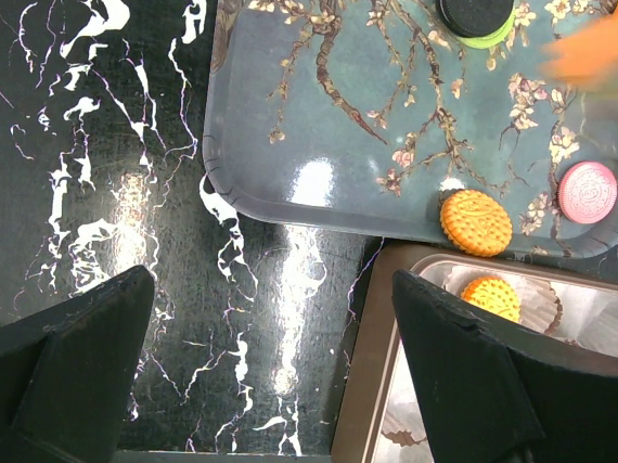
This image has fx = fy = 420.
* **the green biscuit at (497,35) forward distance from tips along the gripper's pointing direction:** 18.7 cm
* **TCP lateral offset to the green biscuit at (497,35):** right: 14.1 cm
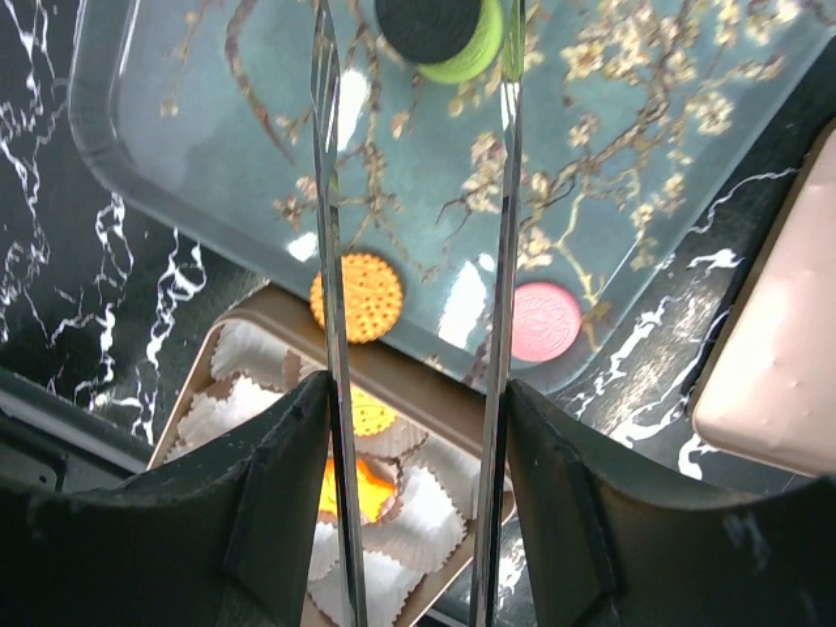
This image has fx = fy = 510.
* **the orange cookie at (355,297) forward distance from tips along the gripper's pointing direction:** 10.0 cm
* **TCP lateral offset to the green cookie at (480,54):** right: 2.8 cm
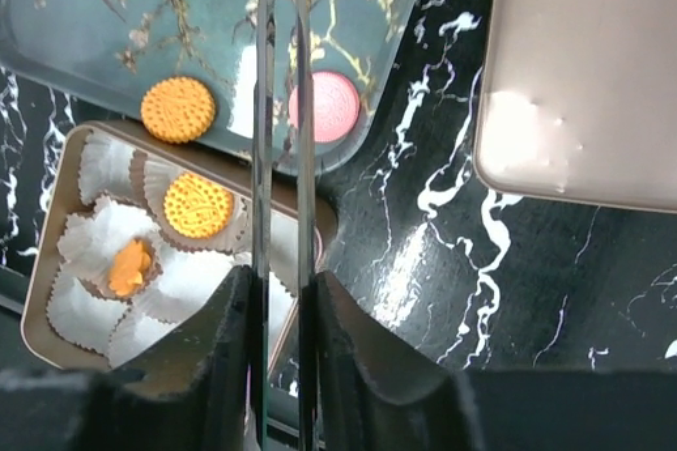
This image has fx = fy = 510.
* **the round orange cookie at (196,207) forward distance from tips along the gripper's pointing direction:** 15.3 cm
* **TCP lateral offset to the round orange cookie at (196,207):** left: 6.3 cm
